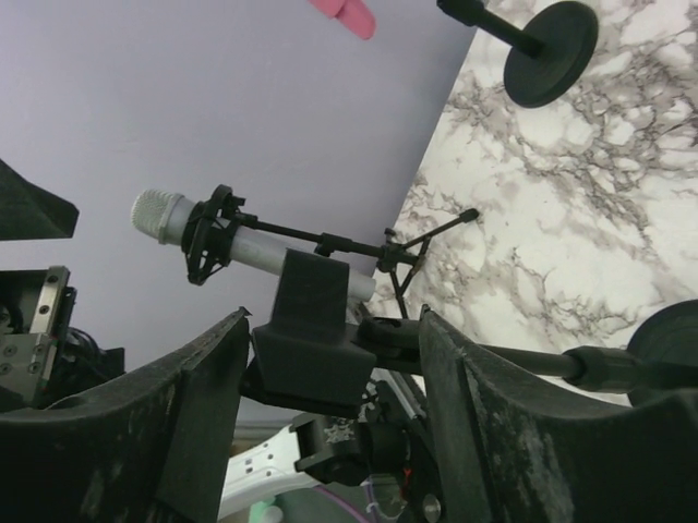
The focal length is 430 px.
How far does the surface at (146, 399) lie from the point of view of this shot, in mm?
76 mm
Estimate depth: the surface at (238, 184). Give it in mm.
625 mm
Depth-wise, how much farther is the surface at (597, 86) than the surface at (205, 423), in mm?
303 mm
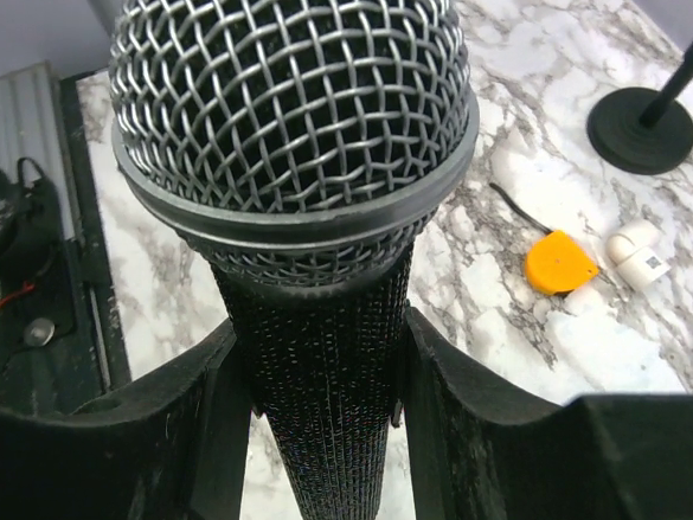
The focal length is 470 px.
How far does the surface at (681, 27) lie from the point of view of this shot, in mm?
549 mm
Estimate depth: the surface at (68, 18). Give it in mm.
577 mm
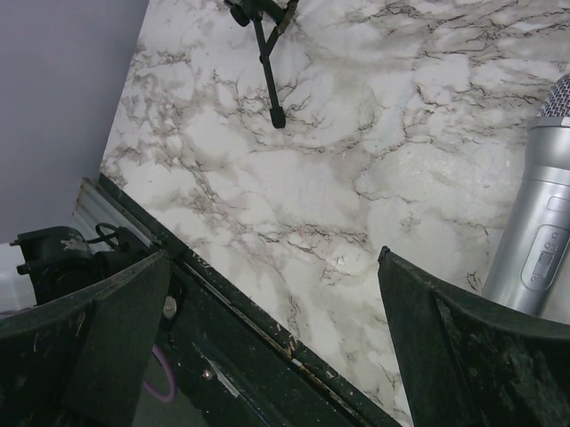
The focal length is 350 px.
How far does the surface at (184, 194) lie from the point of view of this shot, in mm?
463 mm
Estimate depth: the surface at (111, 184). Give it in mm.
606 mm
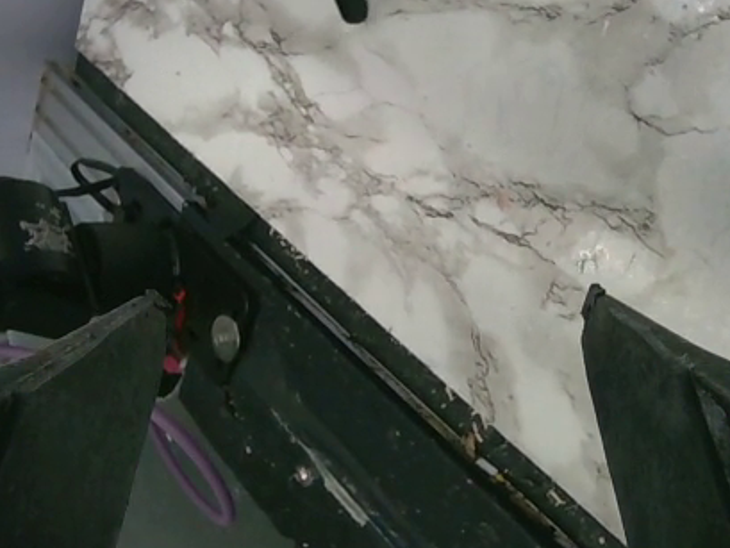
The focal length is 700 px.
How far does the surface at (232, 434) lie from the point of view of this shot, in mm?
459 mm
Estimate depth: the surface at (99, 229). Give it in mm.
451 mm
